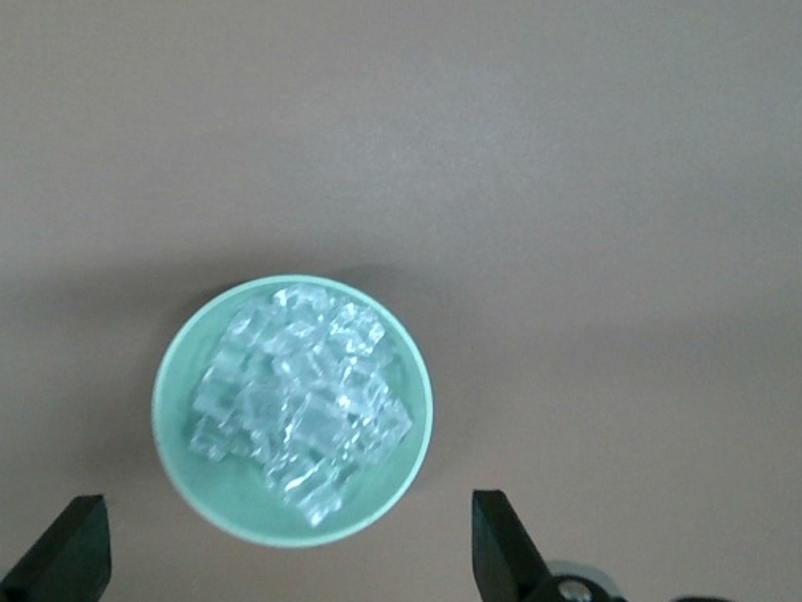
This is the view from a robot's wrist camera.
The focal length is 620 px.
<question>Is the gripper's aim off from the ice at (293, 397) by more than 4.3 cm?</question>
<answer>No.</answer>
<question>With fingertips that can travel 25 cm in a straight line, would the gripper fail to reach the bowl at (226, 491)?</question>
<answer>No.</answer>
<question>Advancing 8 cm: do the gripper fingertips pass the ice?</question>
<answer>No.</answer>
